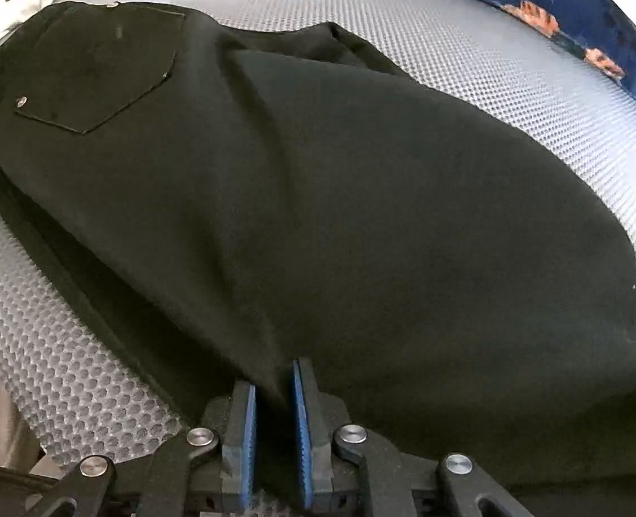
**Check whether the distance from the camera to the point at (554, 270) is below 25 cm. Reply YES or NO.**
YES.

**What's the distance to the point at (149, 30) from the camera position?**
21.1 cm from the camera.

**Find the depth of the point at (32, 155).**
It's roughly 16.6 cm from the lens.

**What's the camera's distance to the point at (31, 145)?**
It's roughly 17.0 cm from the lens.

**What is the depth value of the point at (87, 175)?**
Looks like 16.0 cm.

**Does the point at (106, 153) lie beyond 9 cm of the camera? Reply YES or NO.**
YES.

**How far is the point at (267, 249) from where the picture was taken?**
The camera is 14.9 cm from the point at (267, 249).

